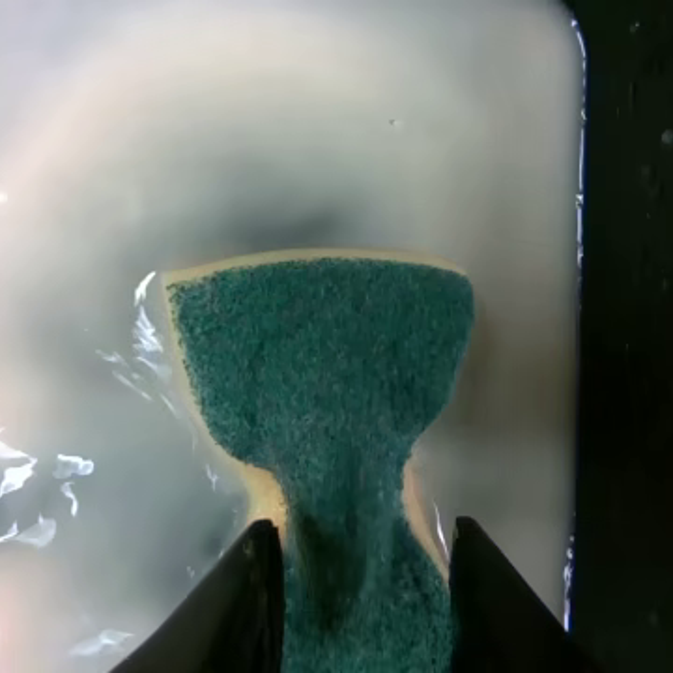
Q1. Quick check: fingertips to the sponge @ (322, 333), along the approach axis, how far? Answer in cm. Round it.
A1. 2 centimetres

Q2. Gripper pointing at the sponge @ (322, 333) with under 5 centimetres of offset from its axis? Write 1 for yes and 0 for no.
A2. 1

